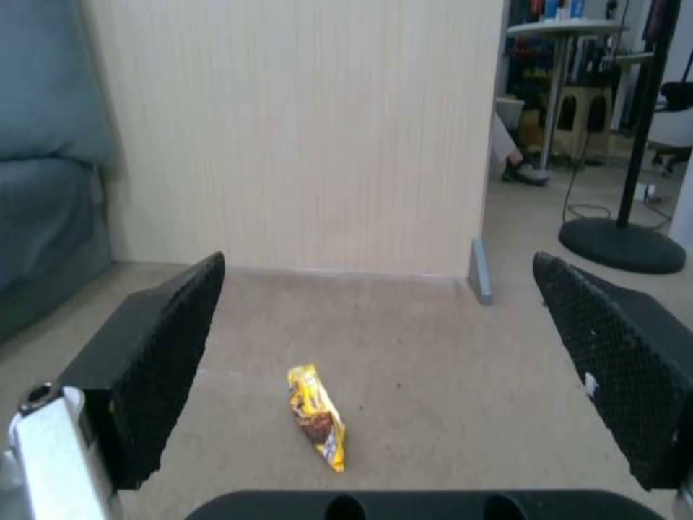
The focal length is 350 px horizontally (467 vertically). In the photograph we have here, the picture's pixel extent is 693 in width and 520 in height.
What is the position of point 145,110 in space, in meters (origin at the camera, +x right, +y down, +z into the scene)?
(-0.615, -0.350, 1.076)

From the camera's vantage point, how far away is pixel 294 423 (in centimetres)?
67.2

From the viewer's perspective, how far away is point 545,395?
73.5 cm

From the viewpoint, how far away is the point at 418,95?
3.288 ft

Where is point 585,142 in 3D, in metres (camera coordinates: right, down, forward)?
(1.968, -0.738, 2.872)

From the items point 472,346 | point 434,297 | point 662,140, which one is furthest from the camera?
point 662,140

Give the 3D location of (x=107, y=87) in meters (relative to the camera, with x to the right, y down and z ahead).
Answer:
(-0.722, -0.397, 1.062)

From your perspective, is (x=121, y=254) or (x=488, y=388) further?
(x=121, y=254)

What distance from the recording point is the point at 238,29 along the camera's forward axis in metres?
0.980

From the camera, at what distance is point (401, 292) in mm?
1083

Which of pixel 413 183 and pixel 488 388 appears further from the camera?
pixel 413 183

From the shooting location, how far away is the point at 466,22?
92.9 cm

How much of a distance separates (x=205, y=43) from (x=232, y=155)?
0.245m

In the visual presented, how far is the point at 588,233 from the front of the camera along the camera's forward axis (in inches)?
55.37

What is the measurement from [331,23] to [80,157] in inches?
30.88

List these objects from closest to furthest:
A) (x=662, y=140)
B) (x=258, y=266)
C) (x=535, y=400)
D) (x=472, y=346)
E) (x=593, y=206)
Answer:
(x=535, y=400)
(x=472, y=346)
(x=258, y=266)
(x=593, y=206)
(x=662, y=140)

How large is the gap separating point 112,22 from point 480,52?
1.033 meters

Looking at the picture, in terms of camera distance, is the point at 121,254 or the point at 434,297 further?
the point at 121,254

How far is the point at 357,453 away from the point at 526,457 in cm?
29.4

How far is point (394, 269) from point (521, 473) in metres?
0.669

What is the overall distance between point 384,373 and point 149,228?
35.90 inches

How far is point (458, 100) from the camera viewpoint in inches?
39.31

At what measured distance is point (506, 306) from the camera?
1.031 metres
